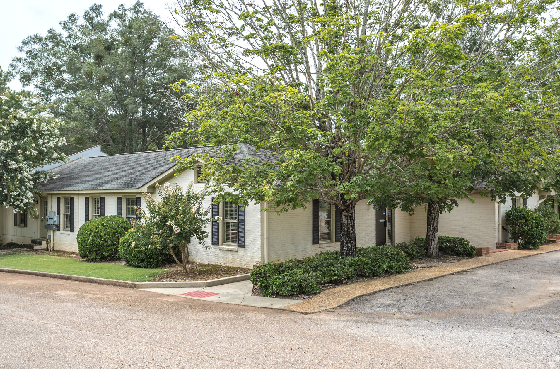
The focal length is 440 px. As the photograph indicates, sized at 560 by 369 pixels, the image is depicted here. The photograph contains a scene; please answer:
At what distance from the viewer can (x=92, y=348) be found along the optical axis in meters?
6.37

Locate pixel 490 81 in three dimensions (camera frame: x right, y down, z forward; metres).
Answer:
(5.08, -2.49, 10.69)

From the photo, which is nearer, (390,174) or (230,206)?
(390,174)

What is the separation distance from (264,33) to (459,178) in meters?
6.77

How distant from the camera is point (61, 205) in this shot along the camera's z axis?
2026 cm

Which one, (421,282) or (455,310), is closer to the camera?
(455,310)

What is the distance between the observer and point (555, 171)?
13528mm

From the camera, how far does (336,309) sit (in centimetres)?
921

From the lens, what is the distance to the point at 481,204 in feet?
64.1

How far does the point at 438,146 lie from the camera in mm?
9082

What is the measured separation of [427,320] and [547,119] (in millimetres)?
5701

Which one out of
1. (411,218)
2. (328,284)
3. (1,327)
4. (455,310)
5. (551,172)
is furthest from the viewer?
(411,218)

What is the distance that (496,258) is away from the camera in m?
16.5

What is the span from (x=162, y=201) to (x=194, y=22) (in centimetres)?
513

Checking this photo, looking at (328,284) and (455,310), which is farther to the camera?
(328,284)

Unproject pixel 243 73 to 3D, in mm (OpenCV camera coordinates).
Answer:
(-1021, -3085, 12142)

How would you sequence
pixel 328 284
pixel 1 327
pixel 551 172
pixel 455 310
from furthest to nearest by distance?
pixel 551 172
pixel 328 284
pixel 455 310
pixel 1 327

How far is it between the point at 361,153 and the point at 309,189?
5.32 ft

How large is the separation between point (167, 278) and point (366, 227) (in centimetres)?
884

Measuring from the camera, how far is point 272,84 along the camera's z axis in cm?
1174

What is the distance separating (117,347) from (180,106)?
23.5 feet

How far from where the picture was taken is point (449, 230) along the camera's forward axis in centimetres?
2050

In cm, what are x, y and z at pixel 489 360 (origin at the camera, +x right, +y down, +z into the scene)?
(278, 232, 589)
